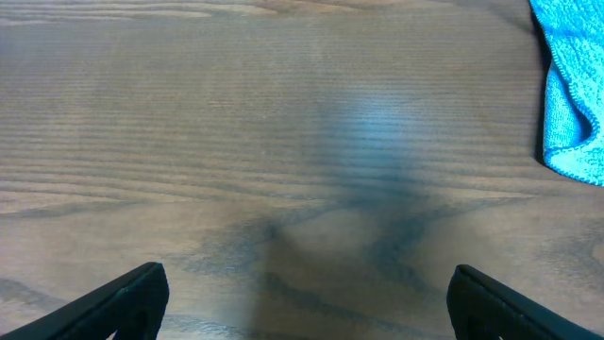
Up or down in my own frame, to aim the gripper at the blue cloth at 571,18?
The gripper should go up.
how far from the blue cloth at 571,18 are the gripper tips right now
Looks like 30.7 centimeters.
